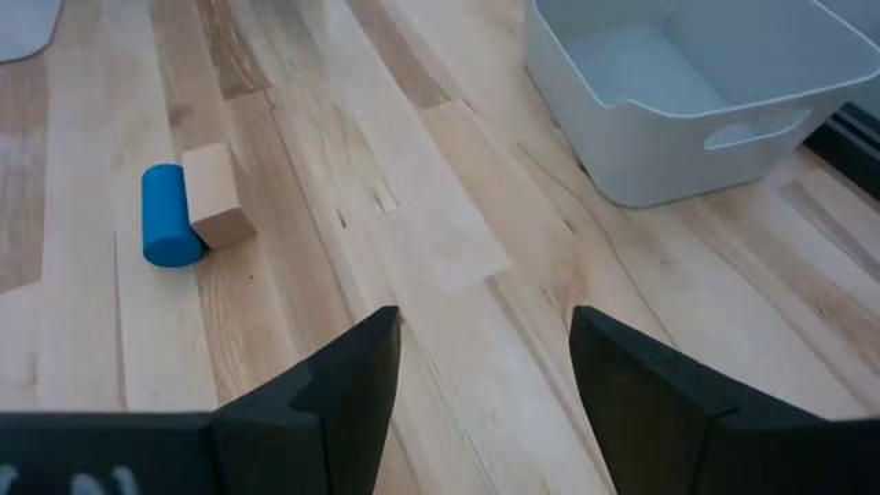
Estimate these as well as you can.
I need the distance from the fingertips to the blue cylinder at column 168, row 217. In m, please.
0.229
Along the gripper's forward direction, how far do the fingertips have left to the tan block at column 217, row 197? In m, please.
0.160
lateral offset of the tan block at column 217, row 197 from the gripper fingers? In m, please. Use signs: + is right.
-0.145
